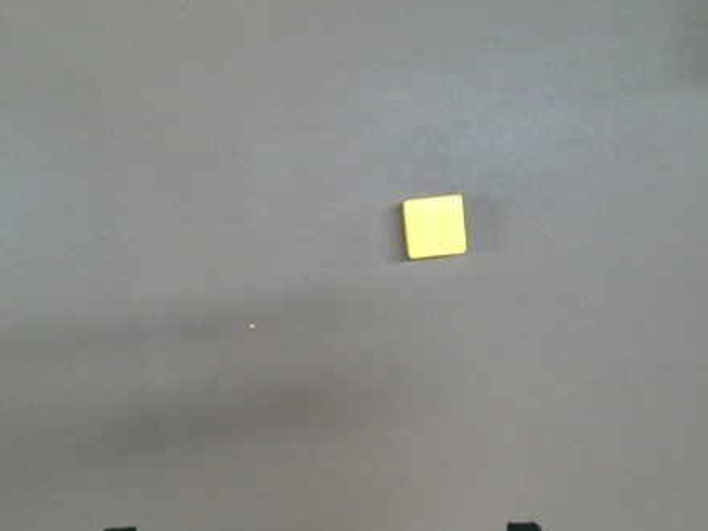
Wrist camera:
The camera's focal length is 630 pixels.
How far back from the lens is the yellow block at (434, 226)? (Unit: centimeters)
About 53.0 cm.

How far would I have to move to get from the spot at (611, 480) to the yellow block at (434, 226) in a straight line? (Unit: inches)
I'd say 12.3 in.

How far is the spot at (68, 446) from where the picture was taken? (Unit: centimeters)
61.9 cm, roughly.

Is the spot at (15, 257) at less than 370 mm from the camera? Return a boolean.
False

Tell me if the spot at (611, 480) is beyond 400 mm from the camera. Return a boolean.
True

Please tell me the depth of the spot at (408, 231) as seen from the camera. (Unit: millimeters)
Estimated at 533 mm.

